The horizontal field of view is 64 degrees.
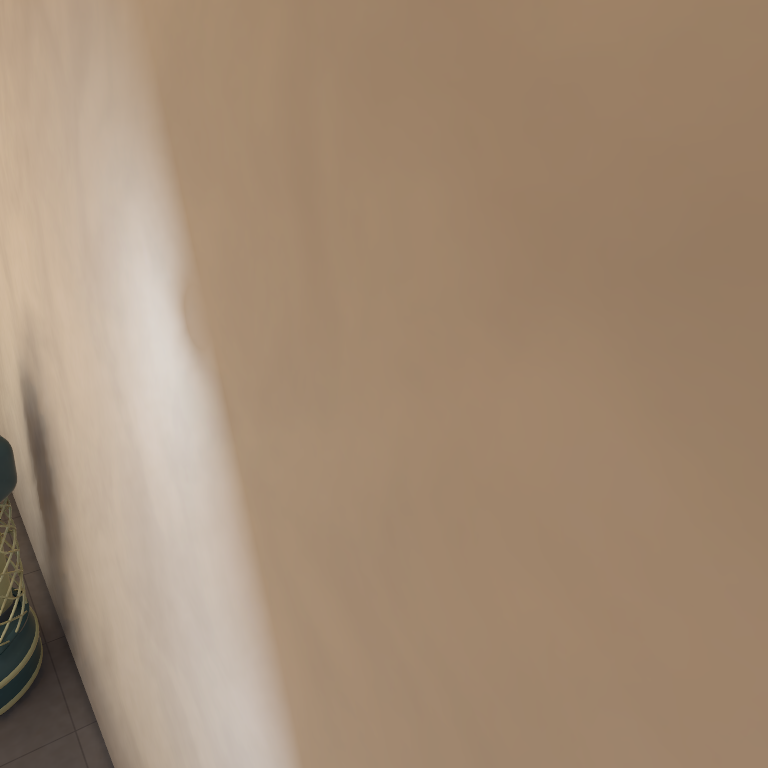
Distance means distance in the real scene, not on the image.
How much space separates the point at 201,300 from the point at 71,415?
3.254 ft

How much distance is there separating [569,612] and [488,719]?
0.451 feet

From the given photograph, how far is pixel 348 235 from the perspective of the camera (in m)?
0.475

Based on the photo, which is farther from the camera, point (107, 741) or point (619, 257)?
point (107, 741)

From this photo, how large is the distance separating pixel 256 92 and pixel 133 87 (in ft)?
1.100

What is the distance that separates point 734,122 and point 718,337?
88 millimetres

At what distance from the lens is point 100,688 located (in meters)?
1.998

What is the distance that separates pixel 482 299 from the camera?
378mm

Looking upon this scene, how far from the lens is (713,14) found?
25.0cm

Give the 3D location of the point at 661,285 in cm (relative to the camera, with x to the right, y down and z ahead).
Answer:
(12.9, -4.6, 28.8)

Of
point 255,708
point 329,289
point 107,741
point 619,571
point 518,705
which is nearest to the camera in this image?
point 619,571

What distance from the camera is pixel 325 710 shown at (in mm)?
665

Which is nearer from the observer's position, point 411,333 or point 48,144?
point 411,333

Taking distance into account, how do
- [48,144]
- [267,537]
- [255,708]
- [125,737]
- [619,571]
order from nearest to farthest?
[619,571] → [267,537] → [255,708] → [48,144] → [125,737]

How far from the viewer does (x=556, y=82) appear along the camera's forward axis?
12.26 inches

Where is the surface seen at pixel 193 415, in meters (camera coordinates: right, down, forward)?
(-0.255, 0.042, 0.827)

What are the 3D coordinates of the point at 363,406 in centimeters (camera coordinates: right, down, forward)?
(-1.7, 1.8, 50.2)

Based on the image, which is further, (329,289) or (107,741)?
(107,741)

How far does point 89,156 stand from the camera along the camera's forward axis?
0.995 metres

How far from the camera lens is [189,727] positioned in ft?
3.790

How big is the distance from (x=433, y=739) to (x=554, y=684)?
0.172m

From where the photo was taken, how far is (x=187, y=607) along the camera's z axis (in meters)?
1.019

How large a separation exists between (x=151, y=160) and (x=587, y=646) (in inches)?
28.81
